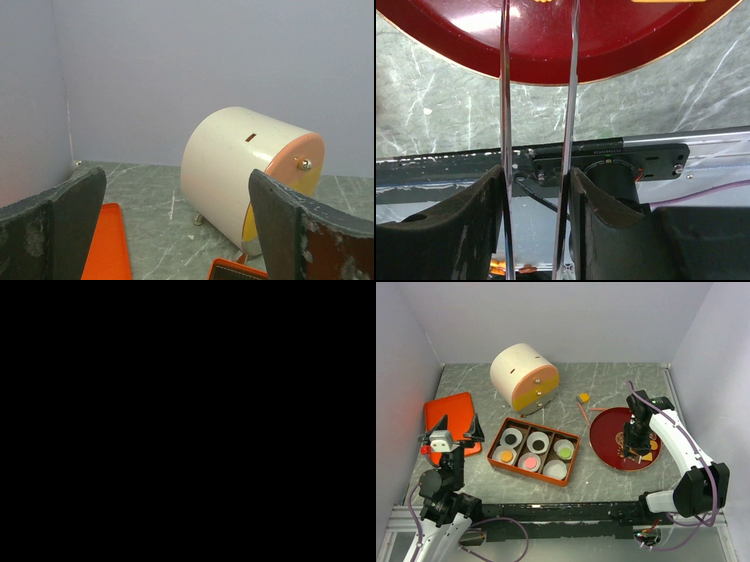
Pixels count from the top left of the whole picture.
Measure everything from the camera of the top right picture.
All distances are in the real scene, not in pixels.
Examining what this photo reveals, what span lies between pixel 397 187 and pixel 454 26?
0.308m

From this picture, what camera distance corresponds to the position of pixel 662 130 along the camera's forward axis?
1.006 feet

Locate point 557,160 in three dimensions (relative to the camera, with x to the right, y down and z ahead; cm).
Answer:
(-0.7, 2.7, 33.6)

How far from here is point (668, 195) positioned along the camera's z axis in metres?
0.412

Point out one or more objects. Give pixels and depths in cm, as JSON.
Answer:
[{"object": "plate", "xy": [541, 47], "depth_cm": 21.9}]

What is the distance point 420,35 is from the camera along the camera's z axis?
0.615ft

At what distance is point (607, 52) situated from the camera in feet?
0.735

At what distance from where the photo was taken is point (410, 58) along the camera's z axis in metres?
0.228

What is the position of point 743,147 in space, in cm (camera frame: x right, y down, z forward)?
(22.8, 1.0, 33.3)

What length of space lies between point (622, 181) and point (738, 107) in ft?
0.484

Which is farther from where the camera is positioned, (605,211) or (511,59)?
(511,59)

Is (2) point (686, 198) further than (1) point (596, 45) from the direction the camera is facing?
Yes

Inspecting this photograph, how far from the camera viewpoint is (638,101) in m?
0.273

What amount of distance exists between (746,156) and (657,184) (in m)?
0.118

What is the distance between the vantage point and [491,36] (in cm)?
21.0

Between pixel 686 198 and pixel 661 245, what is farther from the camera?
pixel 686 198

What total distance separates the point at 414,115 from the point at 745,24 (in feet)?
1.095

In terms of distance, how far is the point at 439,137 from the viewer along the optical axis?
311 mm
